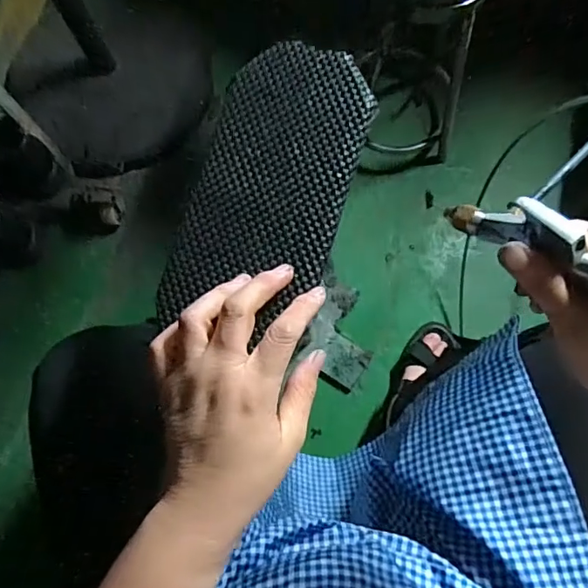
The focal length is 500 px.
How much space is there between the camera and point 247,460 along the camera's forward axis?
0.276 m

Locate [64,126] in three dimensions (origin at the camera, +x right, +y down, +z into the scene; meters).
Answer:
(-0.509, -0.372, 1.107)

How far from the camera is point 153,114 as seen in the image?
115.4 cm

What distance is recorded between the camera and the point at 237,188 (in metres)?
0.340

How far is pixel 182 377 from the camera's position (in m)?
0.291

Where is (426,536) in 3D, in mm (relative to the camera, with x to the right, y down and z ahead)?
(134, 245, 505)

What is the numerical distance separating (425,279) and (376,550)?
0.662 m

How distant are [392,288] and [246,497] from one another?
2.586 feet

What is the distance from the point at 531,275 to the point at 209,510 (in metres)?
0.218

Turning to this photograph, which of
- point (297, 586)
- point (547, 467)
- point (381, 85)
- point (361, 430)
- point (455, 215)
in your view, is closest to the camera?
point (455, 215)

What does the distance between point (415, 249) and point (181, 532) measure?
33.47 inches

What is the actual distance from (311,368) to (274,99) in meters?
0.190

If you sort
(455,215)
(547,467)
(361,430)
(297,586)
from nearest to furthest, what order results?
(455,215) → (297,586) → (547,467) → (361,430)

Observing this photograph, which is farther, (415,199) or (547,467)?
(415,199)

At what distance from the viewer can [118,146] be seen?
1124 mm

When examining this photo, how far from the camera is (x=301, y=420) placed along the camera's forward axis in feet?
1.010

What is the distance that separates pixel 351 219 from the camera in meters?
1.048

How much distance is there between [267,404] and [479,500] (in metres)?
0.294

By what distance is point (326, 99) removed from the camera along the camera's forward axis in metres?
0.350

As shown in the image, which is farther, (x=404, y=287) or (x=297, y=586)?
(x=404, y=287)

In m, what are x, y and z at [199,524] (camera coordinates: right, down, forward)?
(-0.052, 0.128, 0.276)

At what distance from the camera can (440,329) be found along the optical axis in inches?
38.03
